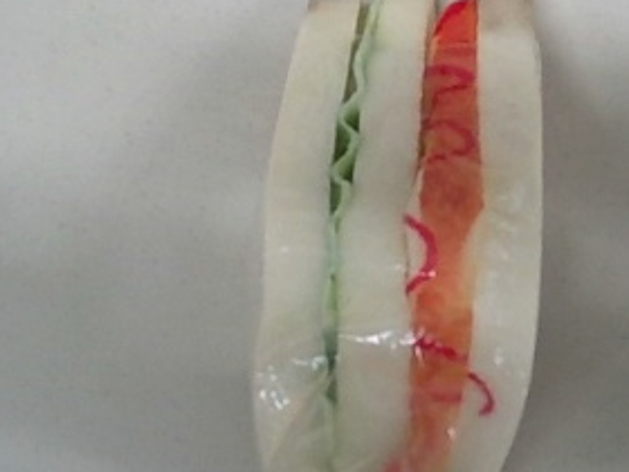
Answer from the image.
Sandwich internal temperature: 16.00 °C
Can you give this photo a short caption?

Layered sandwich in clear wrap

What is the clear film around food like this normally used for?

It is normally used to keep food fresh and hold it together.

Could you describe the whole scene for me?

A layered sandwich with pale bread stands out against a plain grey surface. It has a wavy green filling on one side and an orange-red filling on the other, and it seems to be covered in shiny clear wrap with red curly markings. Nothing else stands out around it.

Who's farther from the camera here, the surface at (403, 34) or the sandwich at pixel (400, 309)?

The surface at (403, 34)

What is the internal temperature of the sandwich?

16.00 °C

